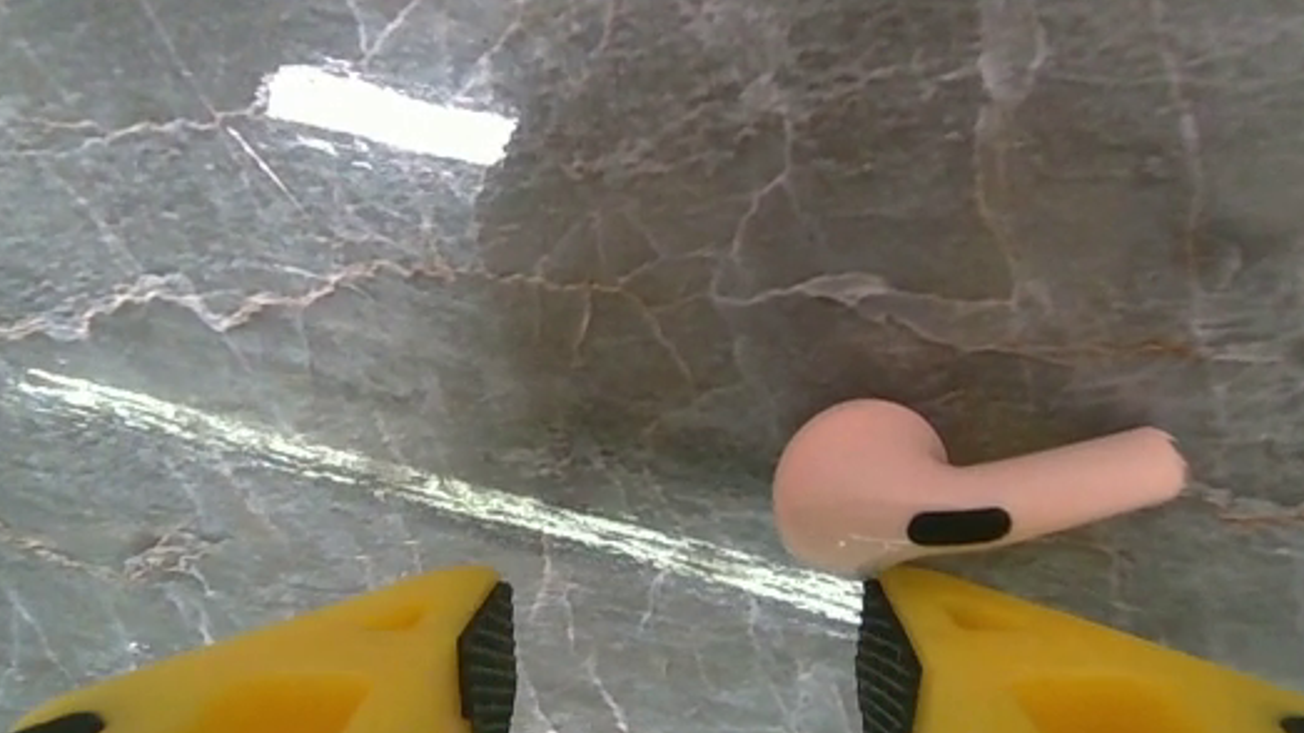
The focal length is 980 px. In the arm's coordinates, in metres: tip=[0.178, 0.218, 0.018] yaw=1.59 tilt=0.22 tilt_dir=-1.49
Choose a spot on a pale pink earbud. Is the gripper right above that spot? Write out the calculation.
Pale pink earbud: pixel (868, 494)
Spot straight below the gripper: (698, 570)
Offset right in the image ≈ 0.015 m
Offset up in the image ≈ 0.021 m
Image right, in the arm's axes = (cos(yaw), sin(yaw)) = (cos(1.59), sin(1.59)) = (-0.019, 1.000)
Image up, in the arm's axes = (-sin(yaw), cos(yaw)) = (-1.000, -0.019)
Move = offset right · image right + offset up · image up = 0.015 · (-0.019, 1.000) + 0.021 · (-1.000, -0.019) = (-0.021, 0.015) m
New position = tip + move = (0.178, 0.218) + (-0.021, 0.015) = (0.157, 0.233) m
Length of the move = √((-0.021)² + 0.015²) = 0.026 m
Lined up (within 0.02 m)? 0.026 ≥ 0.02, so no
